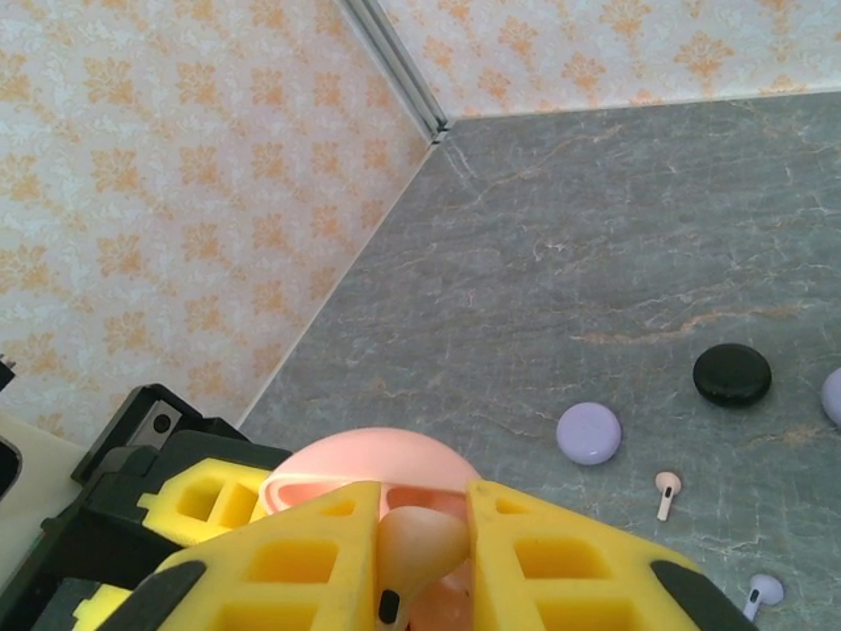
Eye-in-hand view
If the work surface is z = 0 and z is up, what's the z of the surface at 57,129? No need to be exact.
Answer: around 34 centimetres
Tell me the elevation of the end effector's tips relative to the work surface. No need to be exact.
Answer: around 31 centimetres
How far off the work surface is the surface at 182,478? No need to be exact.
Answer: around 32 centimetres
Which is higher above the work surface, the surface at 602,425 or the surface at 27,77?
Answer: the surface at 27,77
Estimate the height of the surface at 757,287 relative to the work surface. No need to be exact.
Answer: around 0 centimetres
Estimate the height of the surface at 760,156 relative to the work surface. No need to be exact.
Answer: around 0 centimetres
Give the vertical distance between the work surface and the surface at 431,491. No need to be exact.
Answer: around 31 centimetres
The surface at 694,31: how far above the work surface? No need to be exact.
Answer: around 7 centimetres
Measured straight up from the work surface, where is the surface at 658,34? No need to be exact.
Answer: around 7 centimetres
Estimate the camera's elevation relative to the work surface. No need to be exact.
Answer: around 40 centimetres
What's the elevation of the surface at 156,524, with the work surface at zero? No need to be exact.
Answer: around 32 centimetres
